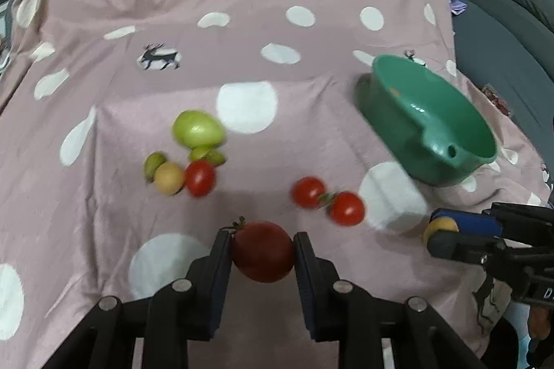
Hey, how wide's the red tomato at [200, 173] in metres?
The red tomato at [200, 173]: about 0.024 m.
